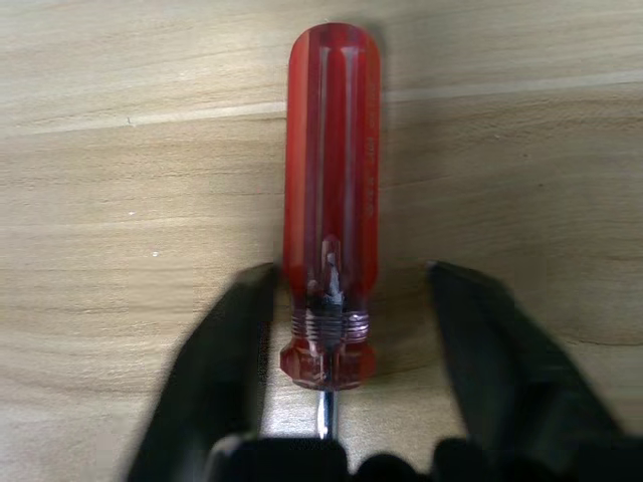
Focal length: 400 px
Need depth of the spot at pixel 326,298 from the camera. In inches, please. 3.8 inches
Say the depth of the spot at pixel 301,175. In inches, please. 3.9 inches
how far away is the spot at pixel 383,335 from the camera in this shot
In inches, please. 4.3 inches
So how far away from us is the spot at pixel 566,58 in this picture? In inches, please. 4.2 inches
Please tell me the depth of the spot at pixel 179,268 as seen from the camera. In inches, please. 4.6 inches
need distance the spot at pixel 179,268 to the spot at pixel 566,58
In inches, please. 4.9 inches
